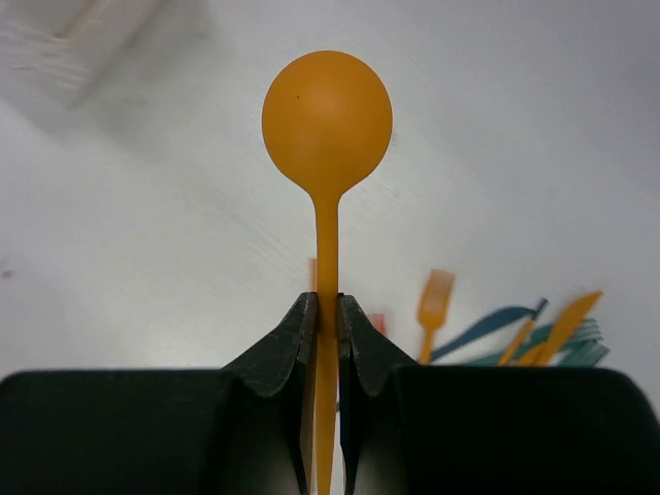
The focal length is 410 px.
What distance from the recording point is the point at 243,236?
33.8 cm

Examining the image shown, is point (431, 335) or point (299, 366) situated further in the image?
point (431, 335)

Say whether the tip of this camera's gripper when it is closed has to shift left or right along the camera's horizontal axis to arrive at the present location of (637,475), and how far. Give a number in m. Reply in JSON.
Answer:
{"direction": "right", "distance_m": 0.022}

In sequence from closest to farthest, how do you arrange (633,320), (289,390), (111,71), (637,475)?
(637,475) → (289,390) → (633,320) → (111,71)

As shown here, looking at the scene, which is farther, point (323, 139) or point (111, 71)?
point (111, 71)

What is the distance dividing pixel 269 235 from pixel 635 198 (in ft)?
0.98

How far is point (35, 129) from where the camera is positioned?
35.6 cm

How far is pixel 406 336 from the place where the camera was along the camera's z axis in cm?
32.3

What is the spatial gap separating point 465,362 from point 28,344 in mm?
362

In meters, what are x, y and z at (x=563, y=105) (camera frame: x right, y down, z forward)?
(0.197, -0.116, 0.333)

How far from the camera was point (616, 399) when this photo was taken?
3.2 cm

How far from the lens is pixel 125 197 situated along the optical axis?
1.136 ft

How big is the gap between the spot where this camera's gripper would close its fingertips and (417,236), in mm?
197

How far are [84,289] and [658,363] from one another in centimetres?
46.6

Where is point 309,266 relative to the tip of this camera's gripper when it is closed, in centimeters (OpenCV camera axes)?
(-1.3, -0.4, 18.3)

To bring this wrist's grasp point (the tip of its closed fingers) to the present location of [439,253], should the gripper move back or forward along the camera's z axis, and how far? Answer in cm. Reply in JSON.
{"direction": "forward", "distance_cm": 17.9}

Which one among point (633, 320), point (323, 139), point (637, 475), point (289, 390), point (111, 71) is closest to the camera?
point (637, 475)

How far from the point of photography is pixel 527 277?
1.057ft

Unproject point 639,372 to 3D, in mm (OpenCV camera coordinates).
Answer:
(243, 98, 311)

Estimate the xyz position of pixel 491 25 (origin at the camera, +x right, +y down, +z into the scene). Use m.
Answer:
(0.141, -0.188, 0.343)

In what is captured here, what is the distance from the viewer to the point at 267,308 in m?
0.33

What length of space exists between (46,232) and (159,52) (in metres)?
0.19

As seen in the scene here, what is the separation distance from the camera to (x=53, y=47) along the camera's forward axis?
35.9cm

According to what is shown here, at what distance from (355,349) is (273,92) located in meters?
0.08

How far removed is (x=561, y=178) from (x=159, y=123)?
341 millimetres

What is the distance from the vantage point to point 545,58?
13.30 inches
